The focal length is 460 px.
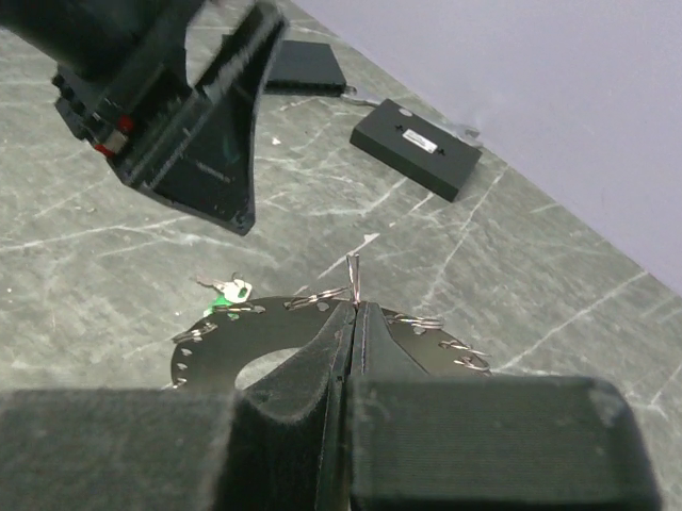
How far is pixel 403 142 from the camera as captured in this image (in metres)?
0.61

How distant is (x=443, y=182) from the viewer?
58.1cm

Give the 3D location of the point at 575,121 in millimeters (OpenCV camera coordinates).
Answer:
(312, -178, 589)

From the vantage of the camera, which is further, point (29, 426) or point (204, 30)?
point (204, 30)

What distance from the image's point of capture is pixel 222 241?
1.566 ft

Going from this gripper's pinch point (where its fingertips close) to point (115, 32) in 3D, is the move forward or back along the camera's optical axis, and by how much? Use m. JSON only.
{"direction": "forward", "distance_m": 0.049}

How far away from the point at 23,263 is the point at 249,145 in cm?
29.5

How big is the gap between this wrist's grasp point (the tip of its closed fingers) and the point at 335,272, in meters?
0.34

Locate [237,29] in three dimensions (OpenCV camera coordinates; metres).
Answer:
(-0.046, -0.101, 0.210)

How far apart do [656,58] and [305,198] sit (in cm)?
43.3

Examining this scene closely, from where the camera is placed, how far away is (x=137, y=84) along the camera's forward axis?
0.674 feet

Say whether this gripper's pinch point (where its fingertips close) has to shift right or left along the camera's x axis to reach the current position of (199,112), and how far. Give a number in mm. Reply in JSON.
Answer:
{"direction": "left", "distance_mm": 67}

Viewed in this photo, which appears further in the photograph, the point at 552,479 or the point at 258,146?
the point at 258,146

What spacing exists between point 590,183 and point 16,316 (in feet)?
2.17

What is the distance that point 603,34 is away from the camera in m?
0.52

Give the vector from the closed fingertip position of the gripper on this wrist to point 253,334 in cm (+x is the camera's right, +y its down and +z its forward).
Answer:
(-3.7, 1.0, 1.7)

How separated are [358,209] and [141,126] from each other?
35.1 centimetres

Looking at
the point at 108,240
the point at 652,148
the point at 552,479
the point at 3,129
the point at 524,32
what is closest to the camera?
the point at 552,479

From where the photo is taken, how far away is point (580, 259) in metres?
0.58

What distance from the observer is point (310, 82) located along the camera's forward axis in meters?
0.64

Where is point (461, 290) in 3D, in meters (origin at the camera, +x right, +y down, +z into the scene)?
(0.135, 0.039, 0.508)

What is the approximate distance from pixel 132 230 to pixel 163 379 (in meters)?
0.16

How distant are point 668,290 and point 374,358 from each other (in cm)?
66.0

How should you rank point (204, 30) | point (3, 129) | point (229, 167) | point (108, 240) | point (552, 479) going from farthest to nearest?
point (204, 30) > point (3, 129) > point (108, 240) > point (229, 167) > point (552, 479)

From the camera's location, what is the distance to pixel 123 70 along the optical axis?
7.95 inches

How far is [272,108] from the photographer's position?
62.2 cm

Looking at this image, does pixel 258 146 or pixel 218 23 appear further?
pixel 218 23
